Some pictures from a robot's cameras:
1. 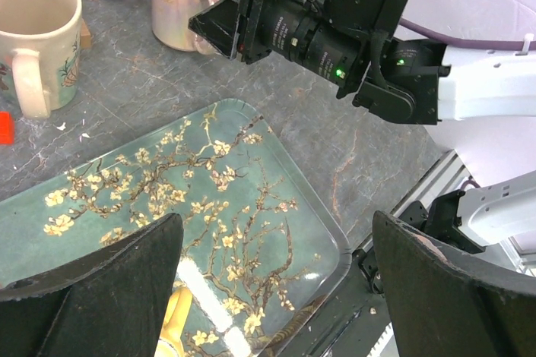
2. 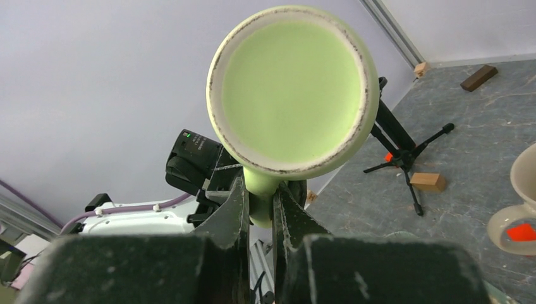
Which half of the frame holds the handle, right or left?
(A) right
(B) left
A
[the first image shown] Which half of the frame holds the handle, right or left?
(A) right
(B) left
B
